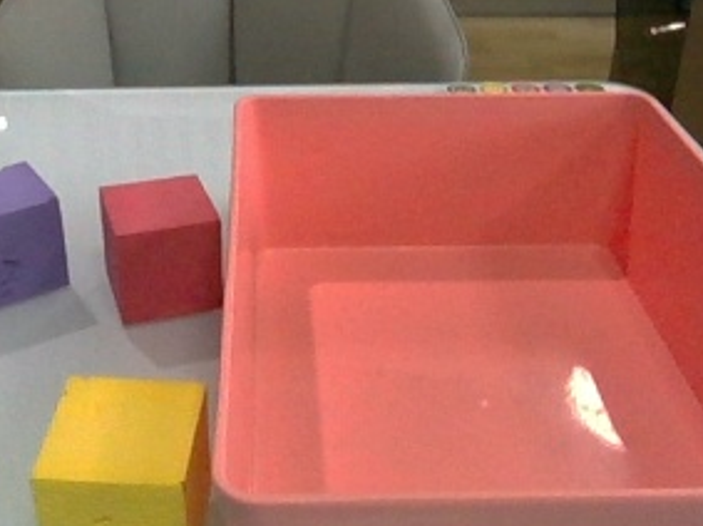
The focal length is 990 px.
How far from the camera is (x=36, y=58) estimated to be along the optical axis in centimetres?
93.5

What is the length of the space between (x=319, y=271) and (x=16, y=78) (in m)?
0.460

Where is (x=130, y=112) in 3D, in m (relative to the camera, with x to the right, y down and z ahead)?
(-0.188, -0.128, 0.821)

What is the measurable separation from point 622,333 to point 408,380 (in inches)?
5.13

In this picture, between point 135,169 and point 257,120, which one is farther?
point 135,169

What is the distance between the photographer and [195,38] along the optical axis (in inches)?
41.80

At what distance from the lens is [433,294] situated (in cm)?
60.1

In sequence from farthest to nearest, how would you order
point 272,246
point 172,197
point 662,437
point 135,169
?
point 135,169
point 272,246
point 172,197
point 662,437

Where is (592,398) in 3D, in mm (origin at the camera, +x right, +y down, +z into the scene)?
(122, 69, 529)

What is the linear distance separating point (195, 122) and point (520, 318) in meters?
0.348

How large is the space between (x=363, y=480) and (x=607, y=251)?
10.27 inches

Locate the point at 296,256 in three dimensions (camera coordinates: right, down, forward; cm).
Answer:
(-3.6, -0.4, 63.0)

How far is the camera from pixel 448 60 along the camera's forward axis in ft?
3.322

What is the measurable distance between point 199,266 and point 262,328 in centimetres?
5.1

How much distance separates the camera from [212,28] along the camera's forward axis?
106.6cm

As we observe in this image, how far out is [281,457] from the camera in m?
0.479

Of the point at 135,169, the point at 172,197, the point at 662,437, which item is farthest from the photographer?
the point at 135,169

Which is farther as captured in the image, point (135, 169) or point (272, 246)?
point (135, 169)

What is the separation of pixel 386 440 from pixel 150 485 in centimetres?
15.3

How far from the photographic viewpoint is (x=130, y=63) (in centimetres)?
105.0

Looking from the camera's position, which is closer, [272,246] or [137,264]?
[137,264]

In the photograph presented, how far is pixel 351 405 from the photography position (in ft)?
1.684

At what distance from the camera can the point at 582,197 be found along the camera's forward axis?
2.094 ft
